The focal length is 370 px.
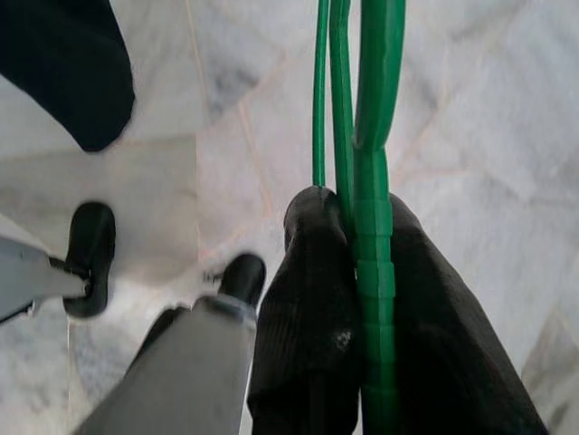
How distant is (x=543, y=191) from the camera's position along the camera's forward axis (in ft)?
2.367

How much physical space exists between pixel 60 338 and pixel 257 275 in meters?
0.351

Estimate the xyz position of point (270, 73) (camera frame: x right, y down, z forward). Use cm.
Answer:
(-3.5, -25.1, 64.8)

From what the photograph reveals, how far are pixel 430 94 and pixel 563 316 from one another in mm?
525

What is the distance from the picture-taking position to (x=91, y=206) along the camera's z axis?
1.955ft

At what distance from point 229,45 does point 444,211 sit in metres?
0.498

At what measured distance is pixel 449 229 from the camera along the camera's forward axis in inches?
27.23

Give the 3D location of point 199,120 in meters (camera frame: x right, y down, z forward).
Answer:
(-0.158, -0.163, 0.631)

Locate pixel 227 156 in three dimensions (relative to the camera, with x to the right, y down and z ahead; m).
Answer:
(-0.110, -0.102, 0.637)

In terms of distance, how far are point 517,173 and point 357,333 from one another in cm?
79.7

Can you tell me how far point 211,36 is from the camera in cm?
63.6

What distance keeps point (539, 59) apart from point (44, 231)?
984 millimetres

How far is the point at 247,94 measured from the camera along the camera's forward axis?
25.29 inches

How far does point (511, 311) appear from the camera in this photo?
71.2 cm

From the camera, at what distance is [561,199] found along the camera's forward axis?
72.7cm

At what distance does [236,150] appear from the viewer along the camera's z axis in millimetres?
639

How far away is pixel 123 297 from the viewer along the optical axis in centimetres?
62.6

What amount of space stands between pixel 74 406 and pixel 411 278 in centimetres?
74.1
